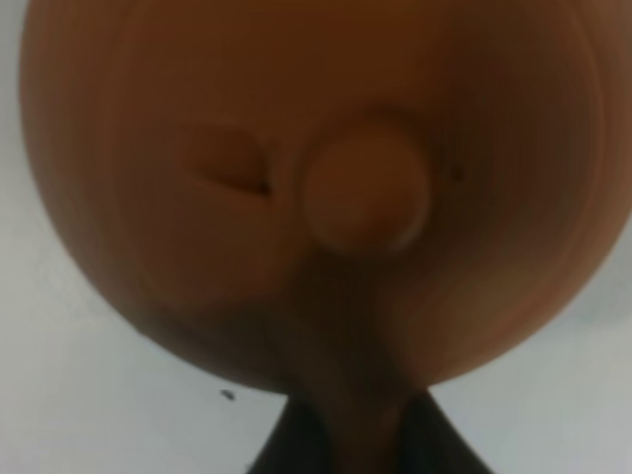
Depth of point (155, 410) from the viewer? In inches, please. 6.3
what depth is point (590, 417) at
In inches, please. 6.5
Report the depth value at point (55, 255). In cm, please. 15.2
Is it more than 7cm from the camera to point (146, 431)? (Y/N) Y
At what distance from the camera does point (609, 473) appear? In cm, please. 17.0
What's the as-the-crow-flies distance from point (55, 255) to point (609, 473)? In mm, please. 136
